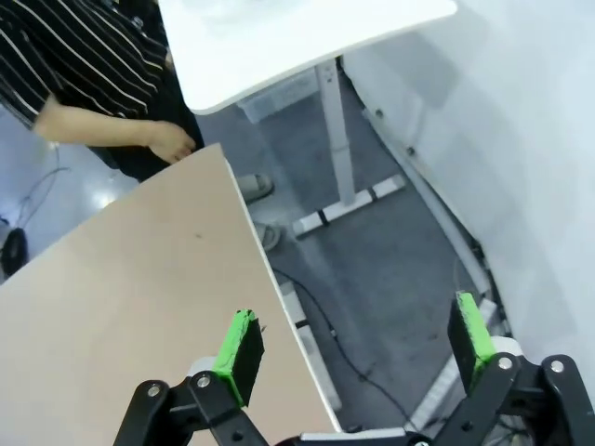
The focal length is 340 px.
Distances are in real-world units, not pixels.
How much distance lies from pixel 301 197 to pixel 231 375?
1405 mm

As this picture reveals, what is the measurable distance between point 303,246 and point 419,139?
628 mm

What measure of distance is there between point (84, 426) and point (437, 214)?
138.1 cm

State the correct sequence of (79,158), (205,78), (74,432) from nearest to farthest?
(74,432), (205,78), (79,158)

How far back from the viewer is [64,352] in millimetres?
357

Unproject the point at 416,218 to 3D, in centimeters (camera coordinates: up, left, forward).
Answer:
(4.8, -49.1, 139.8)

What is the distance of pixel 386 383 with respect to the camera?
3.756 feet

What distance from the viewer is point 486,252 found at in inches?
42.32

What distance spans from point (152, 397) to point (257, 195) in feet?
4.798

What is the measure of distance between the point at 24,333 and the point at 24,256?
1.566 metres

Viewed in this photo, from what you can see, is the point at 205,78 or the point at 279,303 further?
the point at 205,78

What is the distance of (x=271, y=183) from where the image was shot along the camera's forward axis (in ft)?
5.010

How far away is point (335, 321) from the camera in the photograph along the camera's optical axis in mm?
1255

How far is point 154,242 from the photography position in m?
0.411

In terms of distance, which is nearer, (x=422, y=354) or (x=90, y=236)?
(x=90, y=236)

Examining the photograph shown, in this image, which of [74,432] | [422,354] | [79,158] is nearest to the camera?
[74,432]

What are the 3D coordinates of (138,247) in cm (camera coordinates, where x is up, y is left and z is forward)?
(-2.3, 21.5, 40.9)

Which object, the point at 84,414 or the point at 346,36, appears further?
the point at 346,36

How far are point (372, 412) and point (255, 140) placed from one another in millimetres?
1331

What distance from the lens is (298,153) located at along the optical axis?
158.5 centimetres

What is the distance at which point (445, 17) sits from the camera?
538mm

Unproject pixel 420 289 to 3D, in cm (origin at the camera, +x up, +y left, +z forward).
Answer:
(-23.8, -47.3, 127.7)

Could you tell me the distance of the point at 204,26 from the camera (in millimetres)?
581
